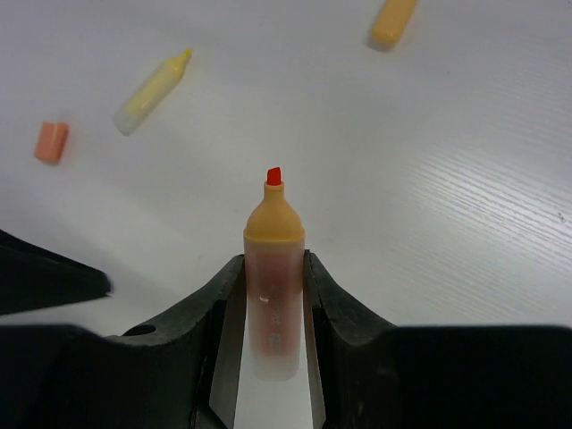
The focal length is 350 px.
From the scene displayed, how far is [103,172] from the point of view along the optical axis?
35.5 cm

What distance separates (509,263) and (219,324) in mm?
246

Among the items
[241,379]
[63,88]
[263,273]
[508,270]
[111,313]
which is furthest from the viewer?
[63,88]

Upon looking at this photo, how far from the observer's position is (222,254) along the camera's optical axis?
1.026ft

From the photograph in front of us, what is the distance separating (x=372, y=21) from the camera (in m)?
0.299

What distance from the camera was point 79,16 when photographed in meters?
0.384

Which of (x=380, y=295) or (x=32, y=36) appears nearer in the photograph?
(x=380, y=295)

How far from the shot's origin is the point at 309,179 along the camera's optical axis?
0.299 meters

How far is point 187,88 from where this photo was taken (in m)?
0.339

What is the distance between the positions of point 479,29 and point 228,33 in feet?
0.714

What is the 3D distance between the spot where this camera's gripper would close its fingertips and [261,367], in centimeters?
5.1

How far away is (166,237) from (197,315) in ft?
0.857

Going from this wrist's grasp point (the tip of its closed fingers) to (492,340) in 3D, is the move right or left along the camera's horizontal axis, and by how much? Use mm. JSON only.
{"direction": "right", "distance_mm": 25}

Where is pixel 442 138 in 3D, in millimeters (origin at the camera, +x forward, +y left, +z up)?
(274, -121, 61)

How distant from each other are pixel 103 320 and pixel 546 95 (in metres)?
0.423

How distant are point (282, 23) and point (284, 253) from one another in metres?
0.267

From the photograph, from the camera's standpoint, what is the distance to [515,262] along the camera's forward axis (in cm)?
25.3

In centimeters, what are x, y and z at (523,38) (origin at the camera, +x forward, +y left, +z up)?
(26.6, -18.0, 13.6)

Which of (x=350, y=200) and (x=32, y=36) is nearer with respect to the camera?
(x=350, y=200)

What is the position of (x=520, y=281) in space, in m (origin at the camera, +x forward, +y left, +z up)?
(0.251, -0.167, -0.046)

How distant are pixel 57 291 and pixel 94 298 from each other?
0.053ft

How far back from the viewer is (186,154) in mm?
332

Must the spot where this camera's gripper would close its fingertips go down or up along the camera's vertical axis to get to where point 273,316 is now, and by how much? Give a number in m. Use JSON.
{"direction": "down", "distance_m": 0.022}

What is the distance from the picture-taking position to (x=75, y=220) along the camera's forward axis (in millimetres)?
358

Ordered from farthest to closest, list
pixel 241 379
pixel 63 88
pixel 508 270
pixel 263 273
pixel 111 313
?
pixel 63 88 > pixel 111 313 > pixel 241 379 > pixel 508 270 > pixel 263 273

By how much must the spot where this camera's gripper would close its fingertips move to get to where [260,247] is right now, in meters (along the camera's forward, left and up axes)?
(-0.018, 0.005, 0.008)

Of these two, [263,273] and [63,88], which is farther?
[63,88]
